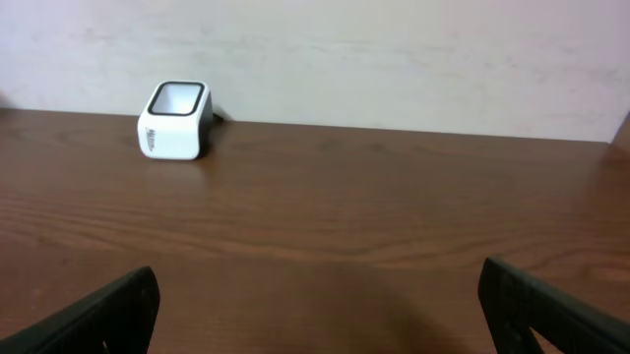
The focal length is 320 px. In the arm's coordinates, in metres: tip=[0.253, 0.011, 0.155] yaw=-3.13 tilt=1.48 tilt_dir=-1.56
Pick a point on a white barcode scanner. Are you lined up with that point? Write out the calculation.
White barcode scanner: pixel (175, 117)
Going straight down, the gripper lands: below the image
Error right in the image ≈ -0.196 m
Error up in the image ≈ 0.372 m
Image right, in the arm's axes = (cos(yaw), sin(yaw)) = (cos(-3.13), sin(-3.13)) = (-1.000, -0.012)
Image up, in the arm's axes = (-sin(yaw), cos(yaw)) = (0.012, -1.000)
Move = error right × image right + error up × image up = -0.196 × (-1.000, -0.012) + 0.372 × (0.012, -1.000) = (0.200, -0.370) m
New position = tip + move = (0.253, 0.011) + (0.200, -0.370) = (0.453, -0.359) m
Length of the move = √(0.200² + (-0.370)²) = 0.421 m
Lined up (within 0.02 m)? 0.421 ≥ 0.02, so no
